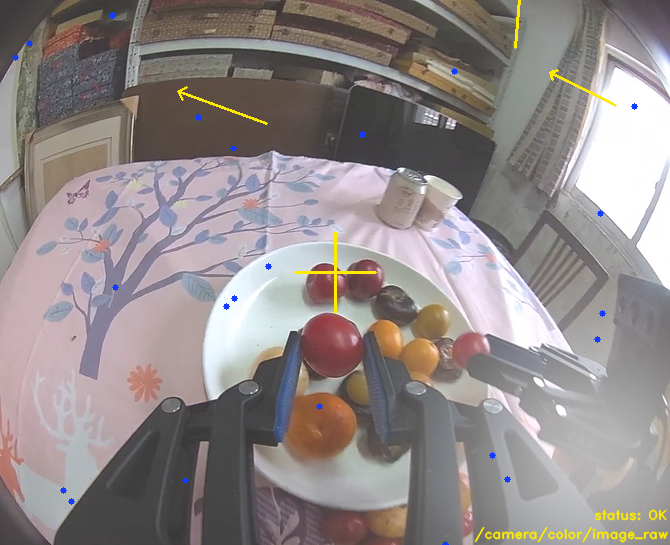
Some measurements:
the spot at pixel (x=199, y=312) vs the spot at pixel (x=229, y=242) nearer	spot at pixel (x=199, y=312)
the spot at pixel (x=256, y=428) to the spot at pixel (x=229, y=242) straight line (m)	0.270
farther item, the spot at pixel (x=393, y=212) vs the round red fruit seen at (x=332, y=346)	spot at pixel (x=393, y=212)
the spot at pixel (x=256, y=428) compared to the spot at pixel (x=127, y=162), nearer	spot at pixel (x=256, y=428)
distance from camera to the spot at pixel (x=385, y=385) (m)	0.080
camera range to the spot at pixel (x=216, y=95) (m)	0.744
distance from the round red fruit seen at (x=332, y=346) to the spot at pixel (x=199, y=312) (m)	0.162
